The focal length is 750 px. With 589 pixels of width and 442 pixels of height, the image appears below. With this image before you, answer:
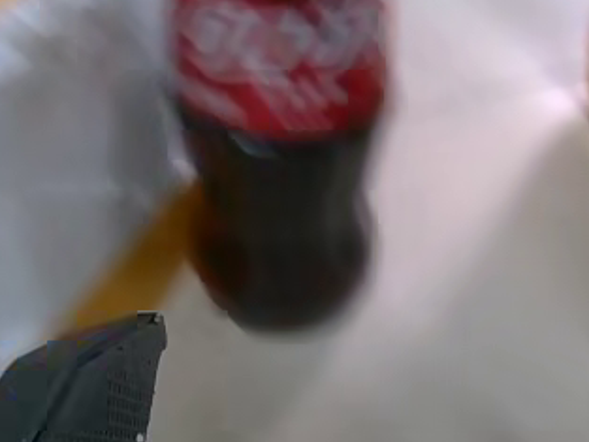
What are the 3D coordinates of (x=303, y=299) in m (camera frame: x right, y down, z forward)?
(0.003, 0.024, 0.218)

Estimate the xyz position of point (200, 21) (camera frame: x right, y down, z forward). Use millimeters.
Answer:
(-20, -43, 166)

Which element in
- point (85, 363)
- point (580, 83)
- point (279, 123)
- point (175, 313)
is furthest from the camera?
point (580, 83)

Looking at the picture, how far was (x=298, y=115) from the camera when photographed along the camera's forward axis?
0.171m

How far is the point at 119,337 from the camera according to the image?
0.292ft

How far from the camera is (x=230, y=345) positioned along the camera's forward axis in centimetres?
22.3

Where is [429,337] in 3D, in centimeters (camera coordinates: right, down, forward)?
(4.1, 3.6, 22.3)

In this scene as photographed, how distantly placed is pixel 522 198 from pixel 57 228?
159 mm

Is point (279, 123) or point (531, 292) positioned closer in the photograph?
point (279, 123)

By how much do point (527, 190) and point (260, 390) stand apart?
0.126 meters

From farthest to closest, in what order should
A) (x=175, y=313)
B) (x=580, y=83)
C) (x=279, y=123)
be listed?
(x=580, y=83) → (x=175, y=313) → (x=279, y=123)

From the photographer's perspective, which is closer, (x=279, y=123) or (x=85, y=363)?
(x=85, y=363)

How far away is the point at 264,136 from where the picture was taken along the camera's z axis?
0.175 m

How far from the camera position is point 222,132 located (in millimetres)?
179

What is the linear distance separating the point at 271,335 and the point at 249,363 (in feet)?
0.039

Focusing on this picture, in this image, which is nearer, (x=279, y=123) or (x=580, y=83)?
(x=279, y=123)

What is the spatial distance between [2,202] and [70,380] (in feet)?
0.395

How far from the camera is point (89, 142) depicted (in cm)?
20.6

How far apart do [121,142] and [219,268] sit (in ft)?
0.150

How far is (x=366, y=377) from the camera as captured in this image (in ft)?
0.700

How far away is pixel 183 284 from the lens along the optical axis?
23.9cm

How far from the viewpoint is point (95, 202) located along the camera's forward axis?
21.2 cm

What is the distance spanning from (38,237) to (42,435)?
0.137 m
